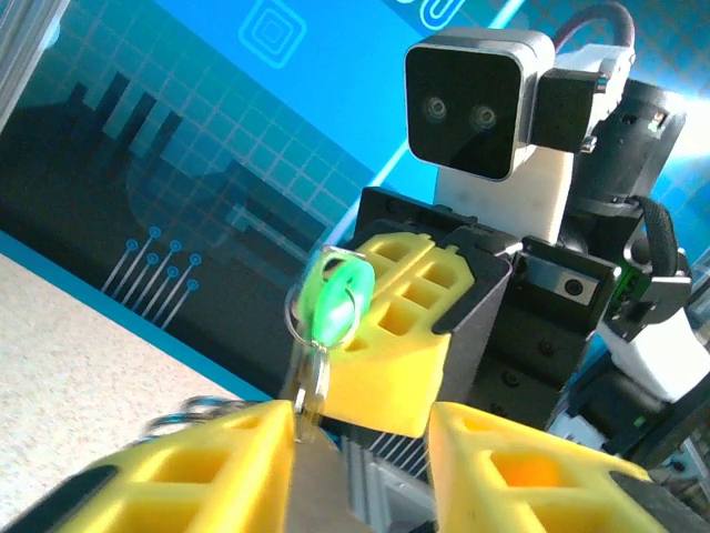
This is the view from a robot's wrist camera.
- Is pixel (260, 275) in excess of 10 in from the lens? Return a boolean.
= true
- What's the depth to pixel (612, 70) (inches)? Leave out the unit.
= 5.3
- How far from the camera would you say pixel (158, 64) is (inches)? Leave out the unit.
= 23.7
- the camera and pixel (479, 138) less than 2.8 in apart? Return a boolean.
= false
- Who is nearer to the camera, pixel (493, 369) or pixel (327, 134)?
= pixel (493, 369)
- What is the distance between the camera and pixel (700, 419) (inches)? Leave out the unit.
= 15.2
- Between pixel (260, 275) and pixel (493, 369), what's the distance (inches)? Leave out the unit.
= 22.4
